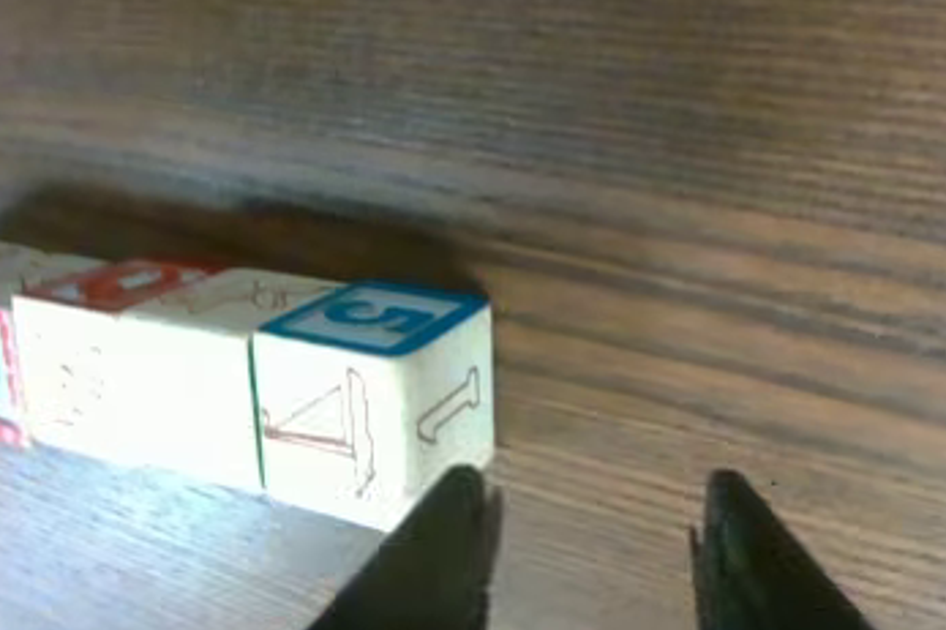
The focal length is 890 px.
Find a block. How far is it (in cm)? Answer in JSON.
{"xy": [369, 358], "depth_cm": 13.6}
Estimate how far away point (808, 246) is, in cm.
13.7
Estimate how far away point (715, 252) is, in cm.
14.3
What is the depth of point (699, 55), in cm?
13.8
